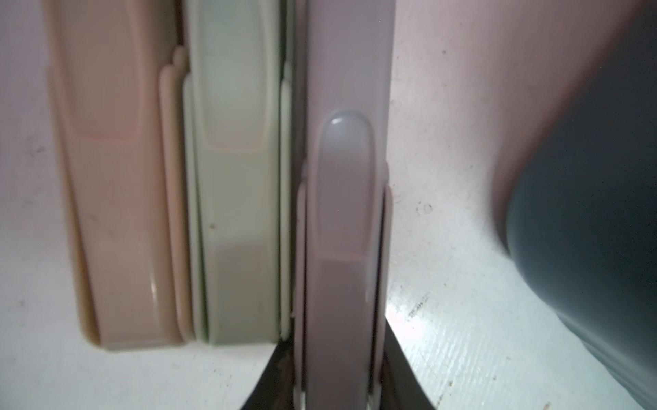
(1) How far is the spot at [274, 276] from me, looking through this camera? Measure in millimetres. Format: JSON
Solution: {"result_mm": 64}
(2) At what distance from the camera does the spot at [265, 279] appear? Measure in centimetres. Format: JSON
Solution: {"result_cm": 6.3}
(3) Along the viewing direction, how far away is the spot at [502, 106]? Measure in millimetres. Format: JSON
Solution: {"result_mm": 99}
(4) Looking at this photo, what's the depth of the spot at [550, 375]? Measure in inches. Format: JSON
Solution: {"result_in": 5.0}
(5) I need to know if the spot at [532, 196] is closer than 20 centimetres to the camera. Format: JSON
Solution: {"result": true}
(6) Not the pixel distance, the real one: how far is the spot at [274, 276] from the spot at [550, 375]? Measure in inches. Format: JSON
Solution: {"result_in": 6.6}
